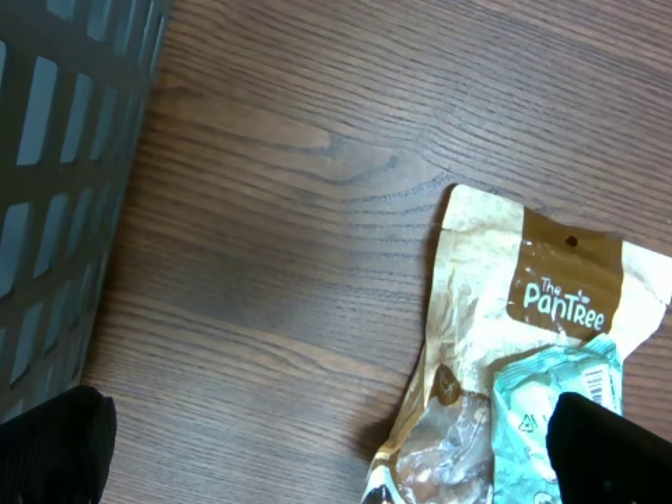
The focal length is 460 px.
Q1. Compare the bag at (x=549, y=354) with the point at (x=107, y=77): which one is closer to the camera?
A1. The point at (x=107, y=77).

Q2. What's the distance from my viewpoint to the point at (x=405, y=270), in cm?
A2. Roughly 27 centimeters.

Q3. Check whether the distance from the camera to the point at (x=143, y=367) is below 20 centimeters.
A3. No.

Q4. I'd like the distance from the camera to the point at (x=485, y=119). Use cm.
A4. Roughly 26 centimeters.

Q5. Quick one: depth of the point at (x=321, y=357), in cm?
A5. Roughly 28 centimeters.

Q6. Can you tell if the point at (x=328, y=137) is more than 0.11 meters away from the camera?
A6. Yes.

